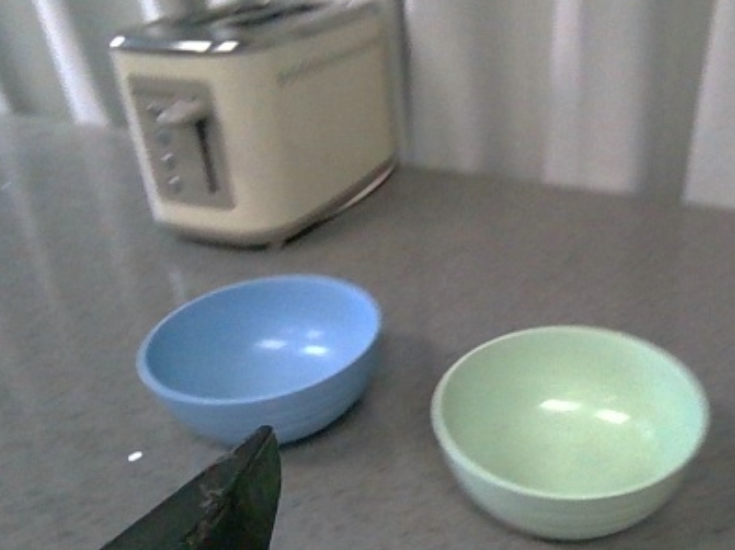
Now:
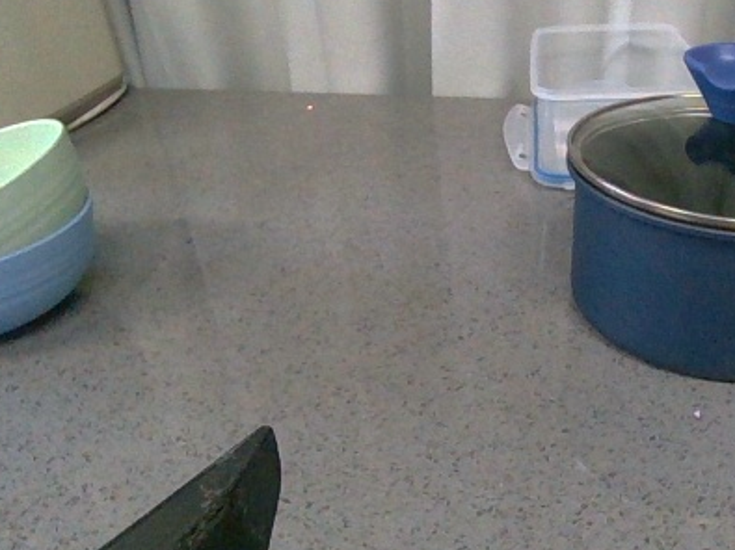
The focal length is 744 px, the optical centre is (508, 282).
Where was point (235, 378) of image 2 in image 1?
[492, 535]
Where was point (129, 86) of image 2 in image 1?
[397, 164]
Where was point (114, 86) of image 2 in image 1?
[385, 165]
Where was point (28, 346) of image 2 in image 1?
[309, 457]
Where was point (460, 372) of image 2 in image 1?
out of view
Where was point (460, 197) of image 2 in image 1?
[716, 339]
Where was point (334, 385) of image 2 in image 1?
out of view
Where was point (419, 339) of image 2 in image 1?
[676, 522]
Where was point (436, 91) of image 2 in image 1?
[690, 196]
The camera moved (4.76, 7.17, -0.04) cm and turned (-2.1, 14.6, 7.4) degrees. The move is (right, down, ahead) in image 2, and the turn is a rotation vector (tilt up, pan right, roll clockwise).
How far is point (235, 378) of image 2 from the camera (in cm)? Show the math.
Same point in image 1: (492, 535)
Lens distortion: small
Corrected for the turn = (492, 535) rotated by (2.1, -14.6, -7.4) degrees = (331, 525)
Shift in y = 525 - 378 = 147 px
Pixels from centre = 525 - 282 = 243 px
Depth = (focal length · move down - pixels from centre · move ahead) / shift = (744 · 7.17 - 243 · (-0.04)) / 147 = (5334.48 - (-9.72)) / 147 = 5344.2 / 147 = 36.4 cm
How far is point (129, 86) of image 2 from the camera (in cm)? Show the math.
Same point in image 1: (397, 164)
Lens distortion: small
Corrected for the turn = (397, 164) rotated by (2.1, -14.6, -7.4) degrees = (172, 155)
Shift in y = 155 - 86 = 69 px
Pixels from centre = 155 - 282 = -127 px
Depth = (focal length · move down - pixels from centre · move ahead) / shift = (744 · 7.17 - (-127) · (-0.04)) / 69 = (5334.48 - 5.08) / 69 = 5329.4 / 69 = 77.2 cm
